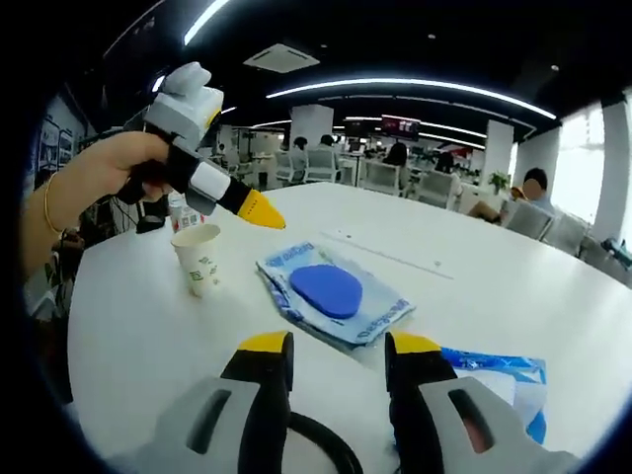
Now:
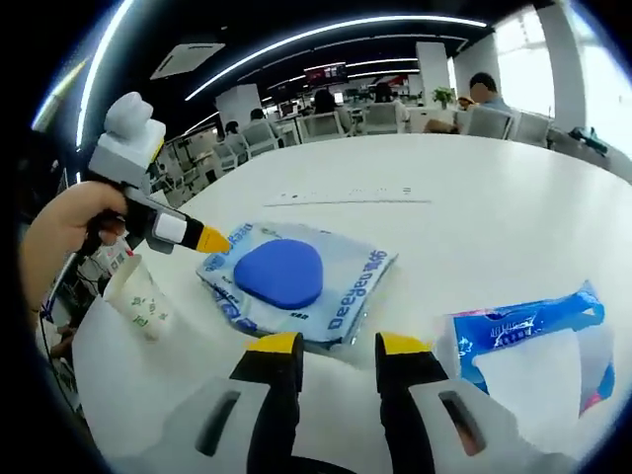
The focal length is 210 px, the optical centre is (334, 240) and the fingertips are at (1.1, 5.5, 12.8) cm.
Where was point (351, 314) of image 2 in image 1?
[377, 331]
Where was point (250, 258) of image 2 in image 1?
[306, 270]
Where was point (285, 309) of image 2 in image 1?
[327, 315]
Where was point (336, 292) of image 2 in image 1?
[368, 316]
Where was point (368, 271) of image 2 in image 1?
[394, 310]
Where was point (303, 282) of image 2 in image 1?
[345, 302]
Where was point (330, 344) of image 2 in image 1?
[355, 346]
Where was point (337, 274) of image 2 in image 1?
[372, 305]
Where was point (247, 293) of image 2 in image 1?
[298, 294]
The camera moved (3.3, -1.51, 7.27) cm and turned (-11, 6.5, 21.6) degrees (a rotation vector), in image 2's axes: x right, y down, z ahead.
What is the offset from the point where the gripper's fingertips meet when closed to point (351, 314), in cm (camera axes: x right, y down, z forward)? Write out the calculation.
Same point in image 1: (377, 331)
Lens distortion: too large to triangulate
Estimated depth ≈ 14.7 cm
Right of the camera ≈ 1.3 cm
Down from the camera ≈ 5.4 cm
Offset = (right, down, depth) - fingertips = (1.3, 5.4, 14.7) - (1.1, 5.5, 12.8) = (0.2, -0.1, 1.9) cm
Between the fingers? no
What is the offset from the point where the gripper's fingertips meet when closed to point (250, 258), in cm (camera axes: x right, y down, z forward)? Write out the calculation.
Same point in image 1: (306, 270)
Lens distortion: too large to triangulate
Estimated depth ≈ 22.2 cm
Right of the camera ≈ -9.5 cm
Down from the camera ≈ 2.0 cm
Offset = (right, down, depth) - fingertips = (-9.5, 2.0, 22.2) - (1.1, 5.5, 12.8) = (-10.6, -3.5, 9.4) cm
Between the fingers? no
